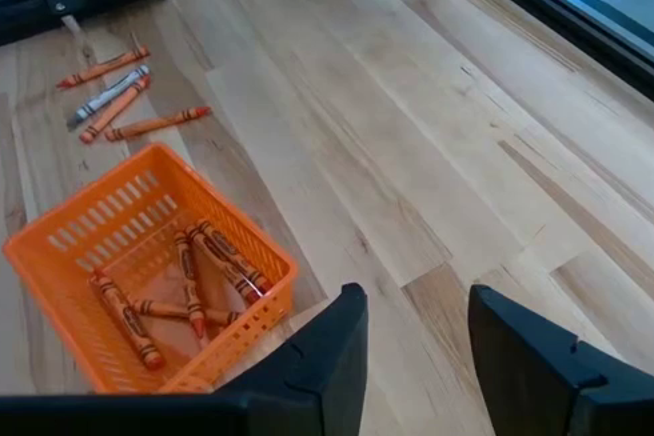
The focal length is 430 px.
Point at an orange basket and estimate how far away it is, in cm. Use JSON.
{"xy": [42, 243], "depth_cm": 26.9}
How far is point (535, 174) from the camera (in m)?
0.334
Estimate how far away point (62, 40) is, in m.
0.463
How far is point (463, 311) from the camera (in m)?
0.280
